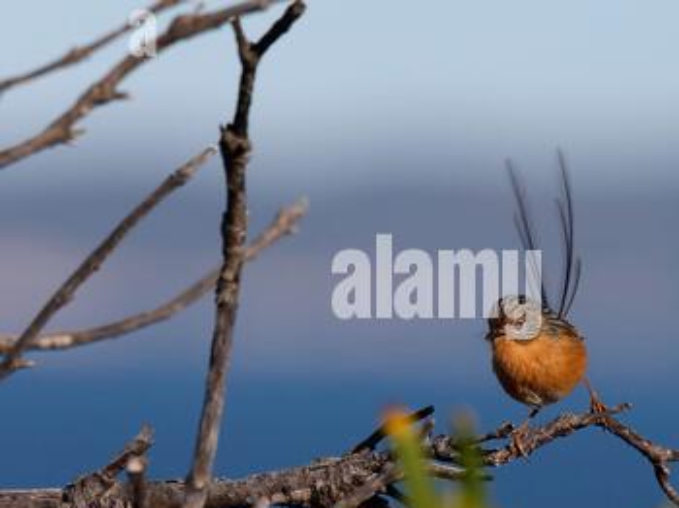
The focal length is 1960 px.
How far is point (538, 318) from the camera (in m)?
0.836
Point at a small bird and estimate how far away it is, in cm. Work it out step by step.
Position in the image: (540, 326)
Endpoints: (517, 443), (559, 152)
Apparent span = sqrt((559 - 517)**2 + (443 - 152)**2) = 294 px
True span ~ 12.3 cm
Depth = focal length * true span / apparent span = 1960 * 12.3 / 294 = 82.0 cm
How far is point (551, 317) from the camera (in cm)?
84.5
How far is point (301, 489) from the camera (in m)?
0.634
